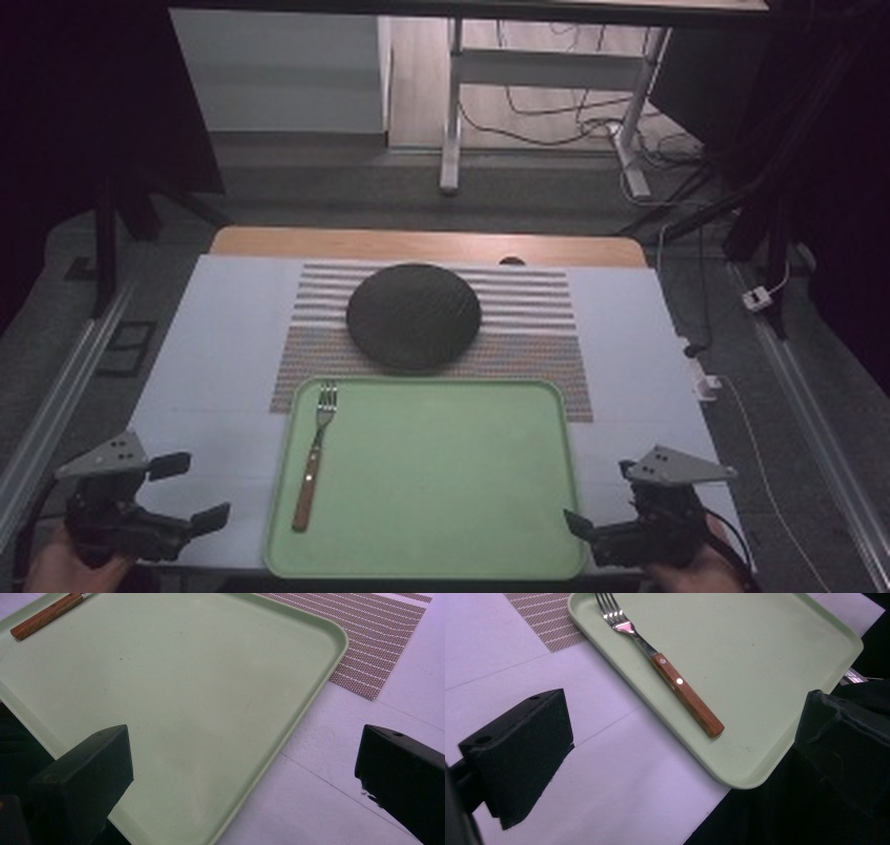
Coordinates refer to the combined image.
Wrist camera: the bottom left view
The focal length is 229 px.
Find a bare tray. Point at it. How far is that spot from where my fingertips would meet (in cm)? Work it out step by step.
Where the fingertips would meet: at (240, 732), depth ≈ 11.2 cm
Bare tray: at (210, 698), depth ≈ 21.5 cm
Forward = object depth - fingertip depth = 21.5 - 11.2 = 10.3 cm
Right of the fingertips ≈ -2.0 cm
Down from the fingertips ≈ -2.6 cm
Total distance = √(forward² + right² + down²) = √(10.3² + (-2.0)² + (-2.6)²) = 10.8 cm
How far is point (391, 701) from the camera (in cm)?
20.1
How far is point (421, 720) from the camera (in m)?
0.190
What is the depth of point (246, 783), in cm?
17.2
